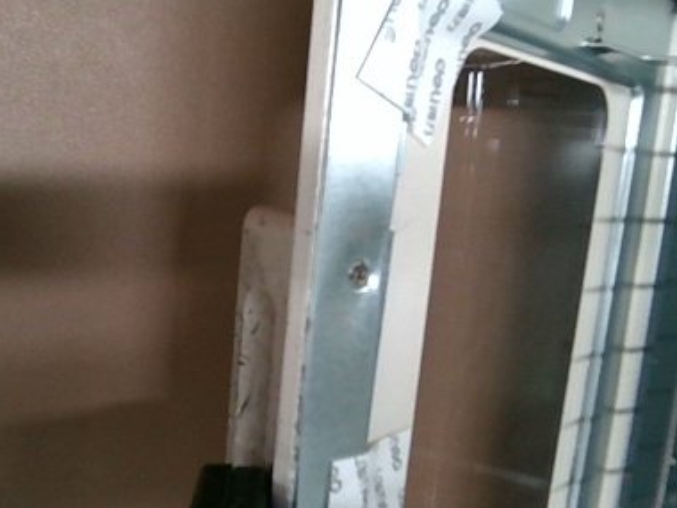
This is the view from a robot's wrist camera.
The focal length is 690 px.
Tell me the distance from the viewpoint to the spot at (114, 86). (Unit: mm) 198
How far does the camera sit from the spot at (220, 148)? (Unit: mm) 215
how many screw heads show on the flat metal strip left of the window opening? One
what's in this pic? A close-up of a white and metallic frame with a window-like opening, bits of printed tape, a screw and thin wires on the right, against a brown surface.
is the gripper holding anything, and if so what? Can't tell; only a black piece shows at the bottom edge
